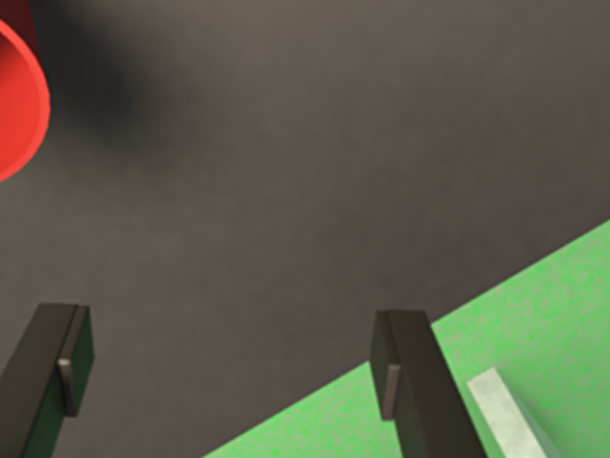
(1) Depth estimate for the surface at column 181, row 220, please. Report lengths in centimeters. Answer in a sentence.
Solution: The surface at column 181, row 220 sits 45.4 cm from the camera.
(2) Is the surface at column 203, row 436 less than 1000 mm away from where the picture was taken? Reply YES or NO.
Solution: YES.
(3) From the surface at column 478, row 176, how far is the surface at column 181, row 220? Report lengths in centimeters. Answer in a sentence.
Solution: The direct distance between the surface at column 478, row 176 and the surface at column 181, row 220 works out to 20.2 cm.
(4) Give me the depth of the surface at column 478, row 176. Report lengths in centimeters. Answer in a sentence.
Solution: The surface at column 478, row 176 sits 49.8 cm from the camera.
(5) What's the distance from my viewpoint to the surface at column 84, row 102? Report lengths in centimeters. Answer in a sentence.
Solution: The distance between the lens and the surface at column 84, row 102 is 38.4 cm.
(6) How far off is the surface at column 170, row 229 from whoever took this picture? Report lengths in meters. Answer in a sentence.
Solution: In this image, the depth of the surface at column 170, row 229 is roughly 0.457 m.
